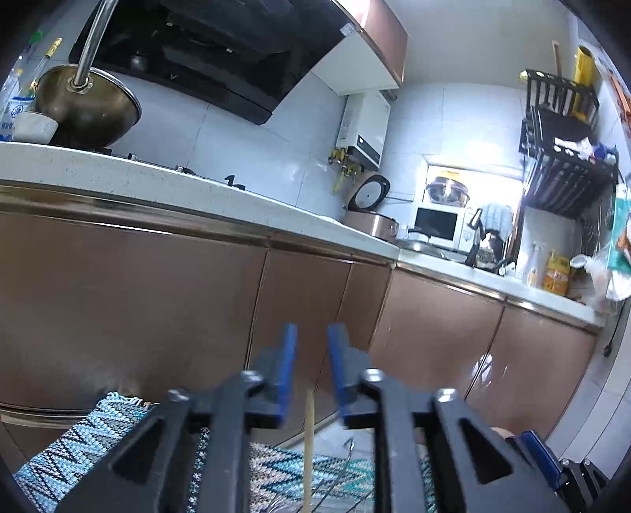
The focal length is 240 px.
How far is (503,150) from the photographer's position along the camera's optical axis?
101.8cm

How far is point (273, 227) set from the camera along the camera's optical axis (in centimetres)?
41.0

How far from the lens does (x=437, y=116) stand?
1285 mm

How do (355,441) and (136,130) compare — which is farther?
(355,441)

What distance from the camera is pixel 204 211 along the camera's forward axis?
0.31 metres

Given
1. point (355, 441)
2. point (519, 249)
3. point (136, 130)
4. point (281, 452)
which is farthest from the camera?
point (519, 249)

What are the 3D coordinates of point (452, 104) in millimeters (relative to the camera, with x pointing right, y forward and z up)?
(980, 1205, 1132)

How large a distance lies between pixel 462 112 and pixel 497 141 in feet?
1.07

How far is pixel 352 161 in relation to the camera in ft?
4.35

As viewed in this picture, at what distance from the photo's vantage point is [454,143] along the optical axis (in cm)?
122.9

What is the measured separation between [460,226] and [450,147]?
0.57m

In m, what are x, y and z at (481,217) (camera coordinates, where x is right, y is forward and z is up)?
(0.774, 0.898, 0.222)

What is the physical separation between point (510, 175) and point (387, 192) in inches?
33.77

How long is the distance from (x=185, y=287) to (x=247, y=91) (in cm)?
80.2

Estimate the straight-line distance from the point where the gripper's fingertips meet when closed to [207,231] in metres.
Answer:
0.26

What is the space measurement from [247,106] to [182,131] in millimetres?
276

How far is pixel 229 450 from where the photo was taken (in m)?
0.04

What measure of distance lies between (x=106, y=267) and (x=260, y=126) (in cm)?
93.2

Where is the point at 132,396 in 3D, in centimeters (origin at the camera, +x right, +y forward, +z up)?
(-29.4, 27.0, -21.4)

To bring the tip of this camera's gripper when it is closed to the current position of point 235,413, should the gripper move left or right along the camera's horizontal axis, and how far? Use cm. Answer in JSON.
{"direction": "left", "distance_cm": 2.2}

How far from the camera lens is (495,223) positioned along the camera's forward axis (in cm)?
89.1

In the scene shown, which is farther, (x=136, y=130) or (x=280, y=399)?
(x=136, y=130)

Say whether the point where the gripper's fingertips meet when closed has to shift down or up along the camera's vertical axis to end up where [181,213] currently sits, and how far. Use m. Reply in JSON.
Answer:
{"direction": "up", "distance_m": 0.105}

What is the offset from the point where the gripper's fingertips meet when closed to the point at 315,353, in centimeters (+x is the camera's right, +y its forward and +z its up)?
(0.9, 51.2, -21.0)

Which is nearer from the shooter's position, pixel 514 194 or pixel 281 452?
pixel 281 452

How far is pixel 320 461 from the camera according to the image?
0.26m

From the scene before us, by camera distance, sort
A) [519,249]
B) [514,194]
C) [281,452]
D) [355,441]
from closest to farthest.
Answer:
[281,452] → [355,441] → [519,249] → [514,194]
